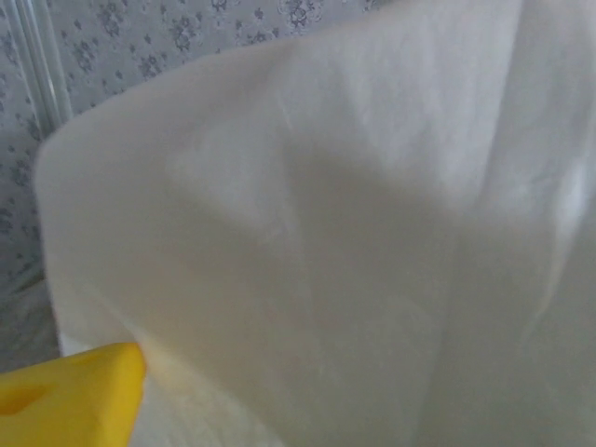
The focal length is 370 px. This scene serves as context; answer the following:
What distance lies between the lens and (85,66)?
1.982ft

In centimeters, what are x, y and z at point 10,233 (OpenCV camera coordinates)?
(-52.2, 1.6, 64.6)

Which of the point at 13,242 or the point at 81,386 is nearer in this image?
the point at 81,386

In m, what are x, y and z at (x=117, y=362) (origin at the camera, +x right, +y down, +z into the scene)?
(-0.042, 0.032, 0.083)

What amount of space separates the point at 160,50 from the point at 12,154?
312 millimetres

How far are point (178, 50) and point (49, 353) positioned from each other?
50.7 centimetres

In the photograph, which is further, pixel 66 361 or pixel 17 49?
pixel 17 49

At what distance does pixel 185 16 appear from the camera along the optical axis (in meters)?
0.530

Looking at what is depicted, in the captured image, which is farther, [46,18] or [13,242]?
[13,242]

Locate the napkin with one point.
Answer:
[326, 242]

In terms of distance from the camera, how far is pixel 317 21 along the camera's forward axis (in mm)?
502

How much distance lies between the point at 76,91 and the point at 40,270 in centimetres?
34.0

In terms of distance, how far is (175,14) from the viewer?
0.532 m

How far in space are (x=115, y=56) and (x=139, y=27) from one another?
0.068 meters

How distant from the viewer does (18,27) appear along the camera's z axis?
0.557 meters

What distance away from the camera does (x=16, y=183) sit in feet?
2.070

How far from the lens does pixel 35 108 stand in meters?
0.627

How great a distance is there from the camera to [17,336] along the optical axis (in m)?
0.568
